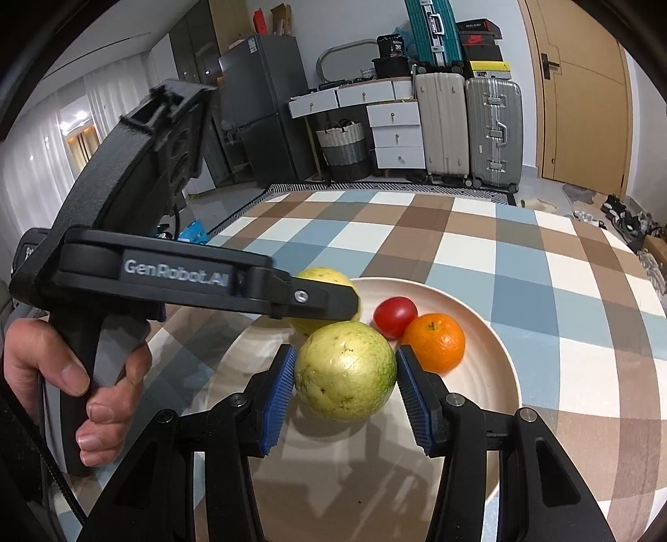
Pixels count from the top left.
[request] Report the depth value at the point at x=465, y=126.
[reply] approximately 1235 millimeters
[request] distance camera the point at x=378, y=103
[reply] approximately 1429 millimeters
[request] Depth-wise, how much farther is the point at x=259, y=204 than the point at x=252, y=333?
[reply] approximately 318 millimeters
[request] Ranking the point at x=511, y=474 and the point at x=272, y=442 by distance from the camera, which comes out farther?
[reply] the point at x=272, y=442
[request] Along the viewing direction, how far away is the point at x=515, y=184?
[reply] approximately 1291 millimeters
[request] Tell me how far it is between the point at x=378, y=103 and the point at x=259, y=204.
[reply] approximately 1499 millimeters
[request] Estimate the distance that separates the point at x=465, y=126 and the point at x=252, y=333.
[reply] approximately 1694 millimeters
